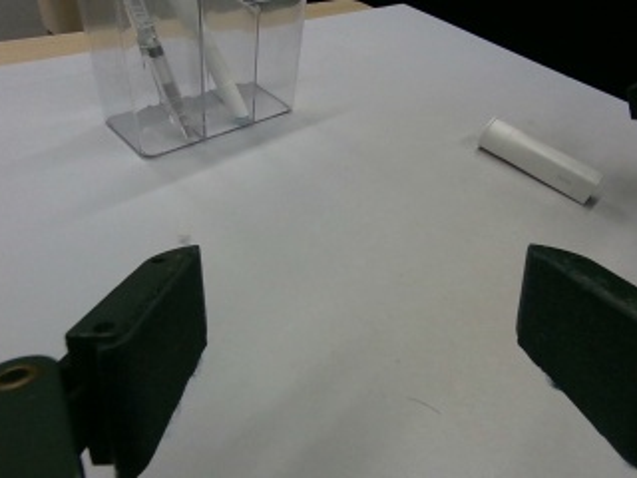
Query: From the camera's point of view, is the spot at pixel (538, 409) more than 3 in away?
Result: yep
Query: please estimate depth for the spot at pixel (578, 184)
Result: 0.300 m
